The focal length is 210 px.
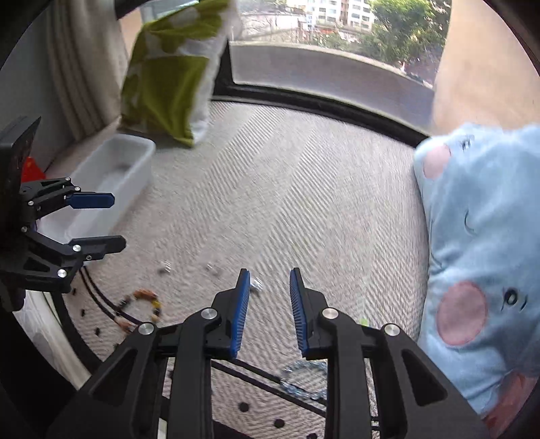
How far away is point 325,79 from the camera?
42.2cm

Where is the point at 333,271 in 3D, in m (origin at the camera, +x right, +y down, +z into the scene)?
(0.087, 0.062, 0.258)

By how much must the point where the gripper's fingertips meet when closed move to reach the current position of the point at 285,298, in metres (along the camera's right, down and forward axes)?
(0.020, 0.054, 0.113)

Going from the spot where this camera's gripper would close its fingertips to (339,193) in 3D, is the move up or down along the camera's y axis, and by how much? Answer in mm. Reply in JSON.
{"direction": "up", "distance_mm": 88}

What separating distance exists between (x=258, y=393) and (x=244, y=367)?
0.038m

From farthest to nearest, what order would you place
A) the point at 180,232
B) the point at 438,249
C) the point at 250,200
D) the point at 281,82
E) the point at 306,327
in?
the point at 281,82, the point at 250,200, the point at 180,232, the point at 438,249, the point at 306,327

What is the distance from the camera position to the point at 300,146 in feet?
1.279

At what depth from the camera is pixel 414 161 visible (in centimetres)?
32.8

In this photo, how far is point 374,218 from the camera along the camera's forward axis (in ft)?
0.978

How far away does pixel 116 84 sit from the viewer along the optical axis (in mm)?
467

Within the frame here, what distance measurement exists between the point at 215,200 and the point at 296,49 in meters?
0.436

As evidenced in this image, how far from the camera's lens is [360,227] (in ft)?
0.951

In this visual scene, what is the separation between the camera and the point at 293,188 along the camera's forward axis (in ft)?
1.084

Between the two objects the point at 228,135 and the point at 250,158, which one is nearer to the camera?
the point at 250,158

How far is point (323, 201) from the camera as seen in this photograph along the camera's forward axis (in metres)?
0.316

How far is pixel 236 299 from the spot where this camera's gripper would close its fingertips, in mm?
44

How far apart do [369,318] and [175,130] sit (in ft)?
1.616

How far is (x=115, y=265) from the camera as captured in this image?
10.37 inches

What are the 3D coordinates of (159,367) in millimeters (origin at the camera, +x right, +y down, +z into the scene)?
(-40, 52, 54)

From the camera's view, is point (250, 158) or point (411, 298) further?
point (250, 158)

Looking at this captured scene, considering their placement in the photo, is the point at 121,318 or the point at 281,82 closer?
the point at 121,318

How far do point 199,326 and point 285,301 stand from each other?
18.9cm

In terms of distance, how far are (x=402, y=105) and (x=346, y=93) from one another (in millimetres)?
154

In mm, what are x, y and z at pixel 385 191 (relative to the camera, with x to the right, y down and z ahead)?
(213, -60, 327)

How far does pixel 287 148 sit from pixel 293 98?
205 mm

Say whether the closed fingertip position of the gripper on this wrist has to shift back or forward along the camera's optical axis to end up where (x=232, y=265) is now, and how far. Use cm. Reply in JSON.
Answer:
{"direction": "forward", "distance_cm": 13.7}

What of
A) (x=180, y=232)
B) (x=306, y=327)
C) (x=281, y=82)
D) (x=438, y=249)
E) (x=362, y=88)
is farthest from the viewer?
(x=281, y=82)
